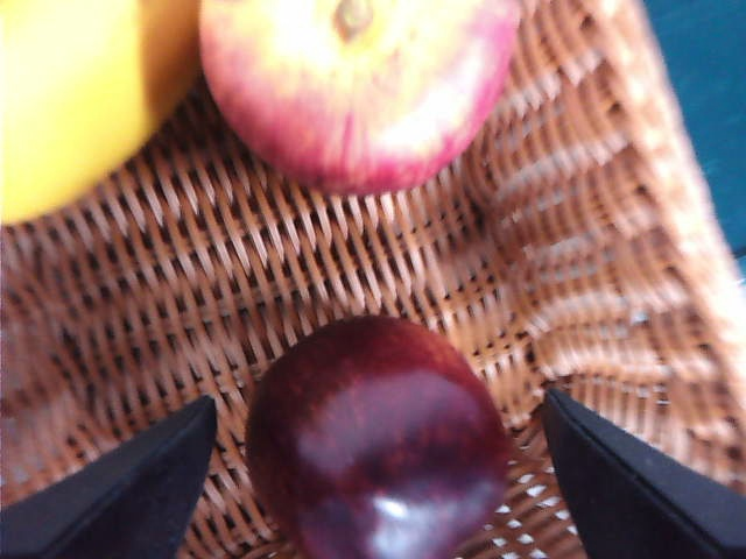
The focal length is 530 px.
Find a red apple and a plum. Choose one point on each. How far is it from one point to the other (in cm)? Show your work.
Red apple: at (357, 87), depth: about 10.1 cm
Plum: at (379, 438), depth: about 10.6 cm
Gap across the image: about 6.9 cm
Depth gap = 10.6 - 10.1 = 0.5 cm
Straight-line distance = sqrt(gap across the image^2 + depth gap^2) = sqrt(6.9^2 + 0.5^2) = 6.9 cm
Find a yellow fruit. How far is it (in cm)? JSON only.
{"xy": [70, 100], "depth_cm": 10.6}
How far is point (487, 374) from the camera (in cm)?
17.1
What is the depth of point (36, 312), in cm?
14.6
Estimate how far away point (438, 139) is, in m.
0.103
